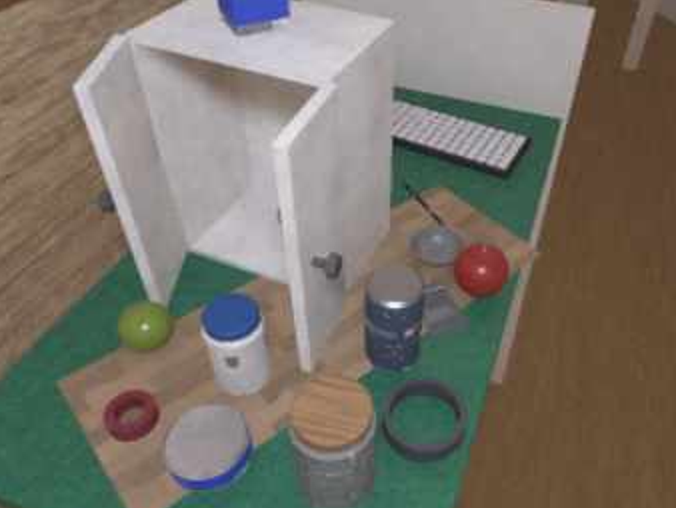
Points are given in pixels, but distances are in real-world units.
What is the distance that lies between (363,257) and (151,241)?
270 millimetres

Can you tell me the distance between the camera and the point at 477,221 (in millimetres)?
918

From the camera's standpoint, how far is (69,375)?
0.74m

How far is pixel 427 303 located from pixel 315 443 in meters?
0.33

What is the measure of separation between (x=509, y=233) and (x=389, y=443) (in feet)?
1.30

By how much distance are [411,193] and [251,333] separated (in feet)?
1.39

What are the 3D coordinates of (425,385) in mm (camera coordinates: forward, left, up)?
(681, -100, -148)

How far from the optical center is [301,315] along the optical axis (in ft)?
2.15

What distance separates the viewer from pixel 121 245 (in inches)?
48.05

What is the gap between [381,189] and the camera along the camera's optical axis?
2.697 ft

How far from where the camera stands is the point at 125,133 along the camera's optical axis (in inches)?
26.54

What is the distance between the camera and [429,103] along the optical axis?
1188 millimetres

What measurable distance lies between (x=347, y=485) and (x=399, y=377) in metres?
0.18

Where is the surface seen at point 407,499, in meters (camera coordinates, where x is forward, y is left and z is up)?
(0.606, -0.071, -0.246)

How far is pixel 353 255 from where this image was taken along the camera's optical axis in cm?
79.7

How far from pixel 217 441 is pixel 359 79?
0.40 meters

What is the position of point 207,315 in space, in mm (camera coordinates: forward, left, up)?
(652, 133, -63)

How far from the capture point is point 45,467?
0.66 meters
